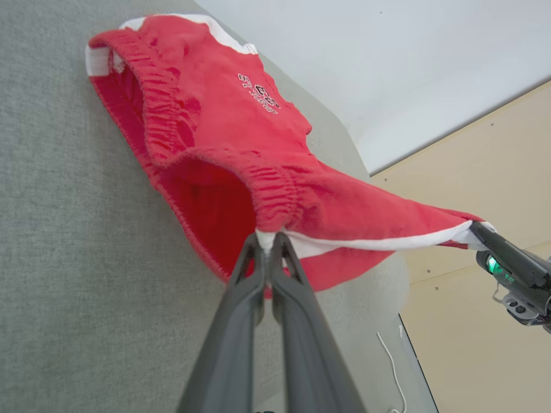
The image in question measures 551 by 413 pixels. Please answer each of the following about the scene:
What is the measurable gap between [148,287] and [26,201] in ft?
0.249

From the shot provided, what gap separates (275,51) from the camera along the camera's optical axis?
674mm

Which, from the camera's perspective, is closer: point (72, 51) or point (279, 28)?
point (72, 51)

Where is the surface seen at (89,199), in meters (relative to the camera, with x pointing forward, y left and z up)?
(0.151, 0.104, 0.004)

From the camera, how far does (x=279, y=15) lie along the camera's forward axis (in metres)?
0.593

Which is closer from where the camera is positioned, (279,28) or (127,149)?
(127,149)

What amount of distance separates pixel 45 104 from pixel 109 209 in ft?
0.236

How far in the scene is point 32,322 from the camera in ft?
0.375

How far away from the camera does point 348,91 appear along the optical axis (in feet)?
3.027

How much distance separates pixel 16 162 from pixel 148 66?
92 mm

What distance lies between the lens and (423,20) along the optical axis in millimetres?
744

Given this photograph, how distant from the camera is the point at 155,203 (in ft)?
0.598

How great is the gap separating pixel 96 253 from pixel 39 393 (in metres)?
0.064

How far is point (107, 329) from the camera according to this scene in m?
0.134

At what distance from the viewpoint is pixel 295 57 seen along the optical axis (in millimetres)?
718

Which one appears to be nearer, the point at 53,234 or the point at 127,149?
the point at 53,234

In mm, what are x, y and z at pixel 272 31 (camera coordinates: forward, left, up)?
(624, 5, 398)
